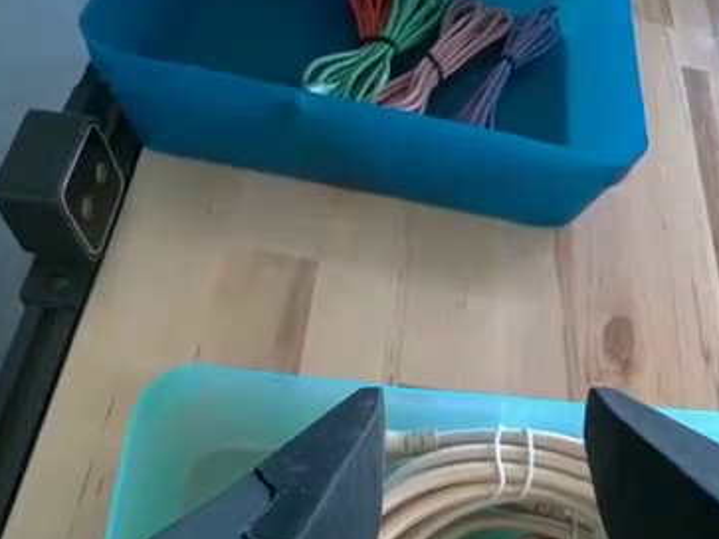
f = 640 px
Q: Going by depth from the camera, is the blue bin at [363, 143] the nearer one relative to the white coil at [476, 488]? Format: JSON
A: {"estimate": false}
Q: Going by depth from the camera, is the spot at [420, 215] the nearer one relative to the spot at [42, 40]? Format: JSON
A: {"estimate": true}
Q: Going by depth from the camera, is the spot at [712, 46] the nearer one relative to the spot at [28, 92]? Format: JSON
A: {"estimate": true}
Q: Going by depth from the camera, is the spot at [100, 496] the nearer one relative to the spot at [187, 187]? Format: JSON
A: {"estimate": true}
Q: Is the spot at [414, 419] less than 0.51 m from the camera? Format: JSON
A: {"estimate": true}
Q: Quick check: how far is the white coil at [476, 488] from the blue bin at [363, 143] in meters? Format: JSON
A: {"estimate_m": 0.165}
